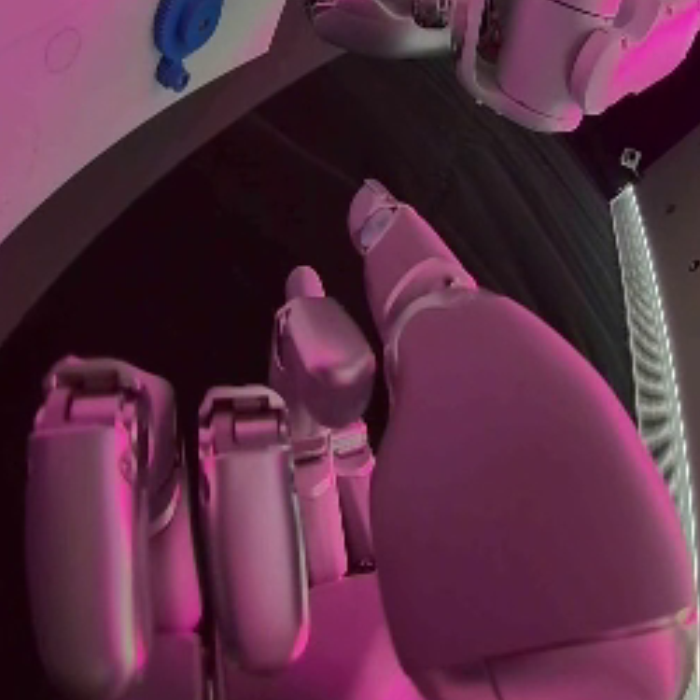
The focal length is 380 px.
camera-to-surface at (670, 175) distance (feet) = 6
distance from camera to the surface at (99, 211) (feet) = 1
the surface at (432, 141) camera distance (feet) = 4
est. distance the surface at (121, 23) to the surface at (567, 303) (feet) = 5
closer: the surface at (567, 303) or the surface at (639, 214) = surface at (567, 303)
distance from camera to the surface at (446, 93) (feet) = 5
